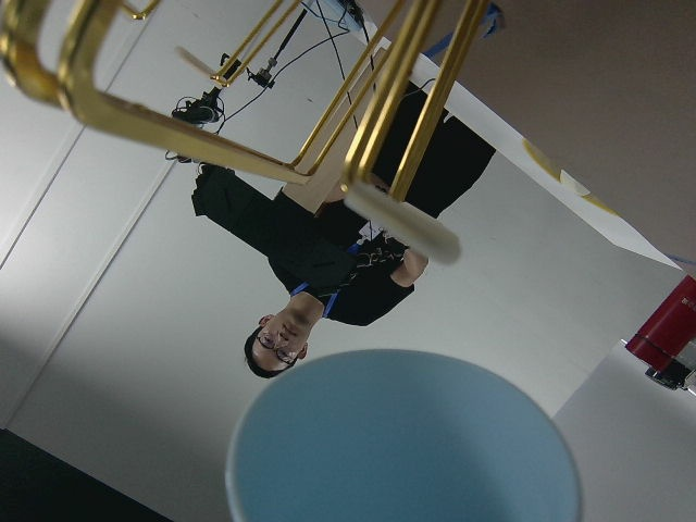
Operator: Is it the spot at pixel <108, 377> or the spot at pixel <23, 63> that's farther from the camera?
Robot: The spot at pixel <108, 377>
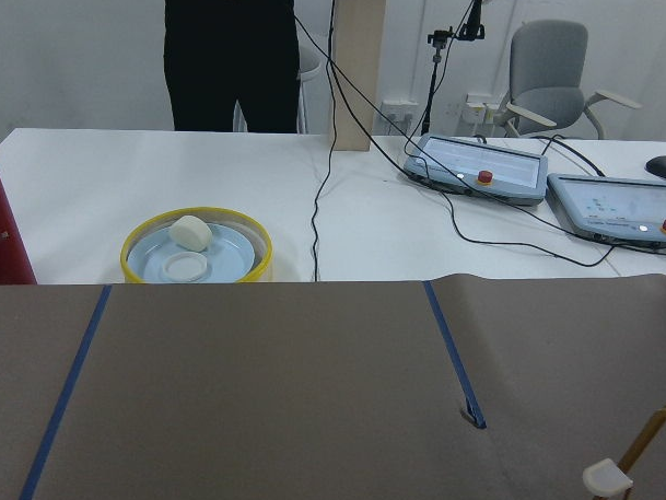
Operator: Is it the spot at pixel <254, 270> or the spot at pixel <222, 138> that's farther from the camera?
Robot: The spot at pixel <222, 138>
